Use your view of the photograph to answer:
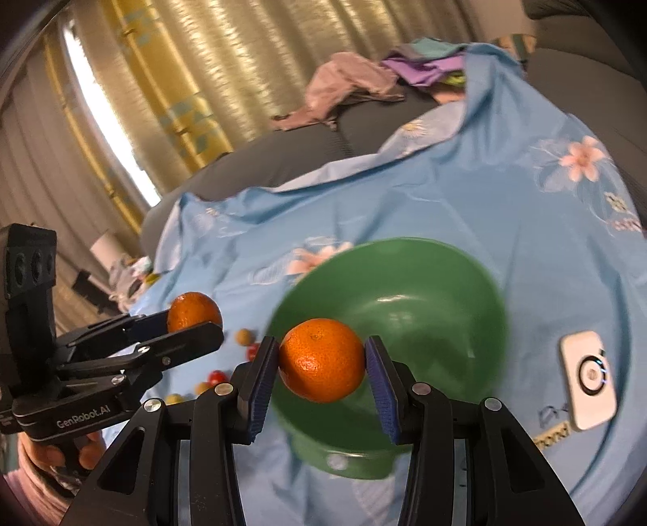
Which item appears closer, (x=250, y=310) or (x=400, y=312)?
(x=400, y=312)

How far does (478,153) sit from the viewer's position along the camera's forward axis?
16.66 inches

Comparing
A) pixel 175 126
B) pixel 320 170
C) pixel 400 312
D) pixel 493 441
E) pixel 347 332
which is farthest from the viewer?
pixel 175 126

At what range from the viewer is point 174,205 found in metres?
0.66

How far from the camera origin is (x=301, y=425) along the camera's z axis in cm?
15.6

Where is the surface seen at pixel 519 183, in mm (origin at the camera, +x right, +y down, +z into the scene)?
(374, -179, 339)

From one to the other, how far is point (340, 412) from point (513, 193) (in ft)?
1.47

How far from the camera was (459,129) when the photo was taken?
413 mm

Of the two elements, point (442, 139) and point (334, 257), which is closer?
point (334, 257)

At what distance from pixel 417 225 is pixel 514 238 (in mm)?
159

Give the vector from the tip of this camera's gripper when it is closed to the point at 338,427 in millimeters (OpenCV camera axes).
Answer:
(13, 91, 57)

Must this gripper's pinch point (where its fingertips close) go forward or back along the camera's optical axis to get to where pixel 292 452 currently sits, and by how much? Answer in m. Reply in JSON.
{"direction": "forward", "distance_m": 0.052}

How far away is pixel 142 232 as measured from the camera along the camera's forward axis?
2.354 feet

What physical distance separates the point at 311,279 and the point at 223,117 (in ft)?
3.31

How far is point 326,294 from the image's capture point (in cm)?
27.4

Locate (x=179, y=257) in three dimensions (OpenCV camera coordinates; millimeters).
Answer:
(-460, -64, 709)

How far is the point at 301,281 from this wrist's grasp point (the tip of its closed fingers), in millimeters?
136

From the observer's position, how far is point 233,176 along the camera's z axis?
2.010 feet

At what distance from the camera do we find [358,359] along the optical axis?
0.11m

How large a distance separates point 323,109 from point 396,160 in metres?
0.23

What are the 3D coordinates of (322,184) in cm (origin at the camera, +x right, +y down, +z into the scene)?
(0.1, -23.0, 58.6)

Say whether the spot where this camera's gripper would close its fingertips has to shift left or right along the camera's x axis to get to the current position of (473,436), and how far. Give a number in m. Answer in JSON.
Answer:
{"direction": "right", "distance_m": 0.048}

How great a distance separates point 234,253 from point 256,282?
7.45 inches

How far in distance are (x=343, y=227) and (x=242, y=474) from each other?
1.327ft

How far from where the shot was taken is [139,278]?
0.75 meters

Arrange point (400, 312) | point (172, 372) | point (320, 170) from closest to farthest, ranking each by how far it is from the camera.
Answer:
point (400, 312) → point (172, 372) → point (320, 170)
